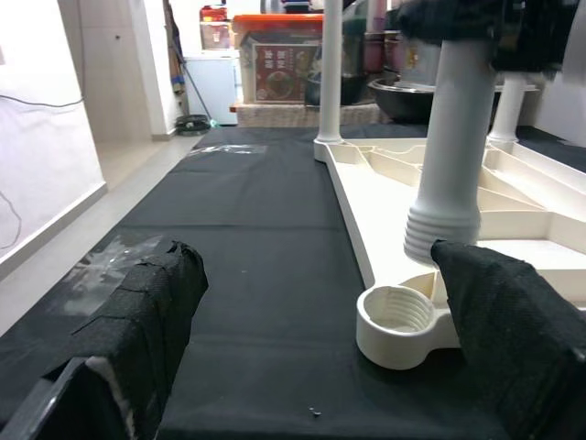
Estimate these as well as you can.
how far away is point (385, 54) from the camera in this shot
53.1 inches
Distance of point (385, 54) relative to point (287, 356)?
52.0 inches
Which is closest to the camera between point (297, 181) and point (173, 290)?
point (173, 290)
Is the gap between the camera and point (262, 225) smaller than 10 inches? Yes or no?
no
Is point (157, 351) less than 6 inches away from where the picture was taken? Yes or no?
yes
